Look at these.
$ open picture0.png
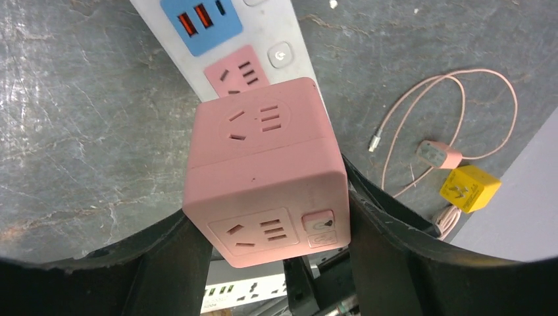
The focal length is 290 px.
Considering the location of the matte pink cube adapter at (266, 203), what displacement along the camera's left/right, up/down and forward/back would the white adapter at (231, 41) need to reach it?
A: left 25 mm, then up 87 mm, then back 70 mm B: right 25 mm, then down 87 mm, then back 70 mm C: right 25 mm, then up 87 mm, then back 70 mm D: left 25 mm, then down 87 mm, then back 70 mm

B

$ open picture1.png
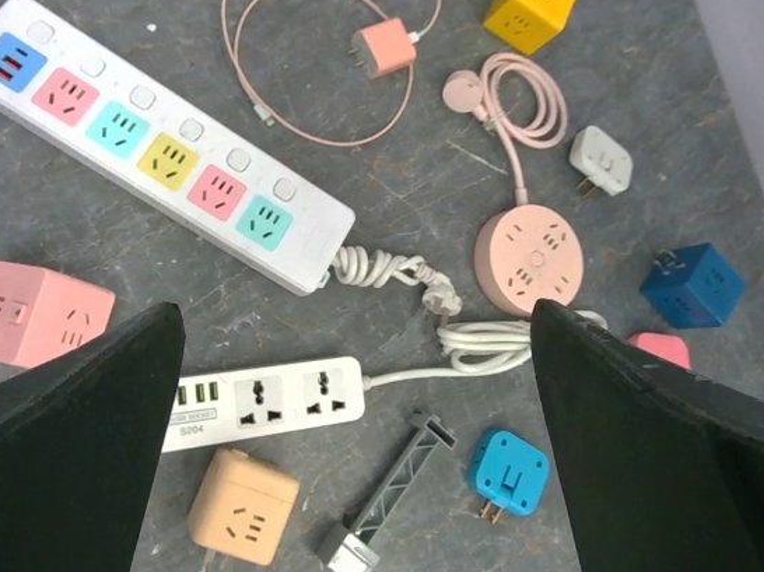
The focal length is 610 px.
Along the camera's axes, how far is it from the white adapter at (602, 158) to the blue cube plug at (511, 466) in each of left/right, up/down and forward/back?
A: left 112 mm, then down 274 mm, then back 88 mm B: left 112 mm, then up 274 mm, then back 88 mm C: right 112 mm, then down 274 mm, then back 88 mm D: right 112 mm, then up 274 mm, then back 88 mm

A

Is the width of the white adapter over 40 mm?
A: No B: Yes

B

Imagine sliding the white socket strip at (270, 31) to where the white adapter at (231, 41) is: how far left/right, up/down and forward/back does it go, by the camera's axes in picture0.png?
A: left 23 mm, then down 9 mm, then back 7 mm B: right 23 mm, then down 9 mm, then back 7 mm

A

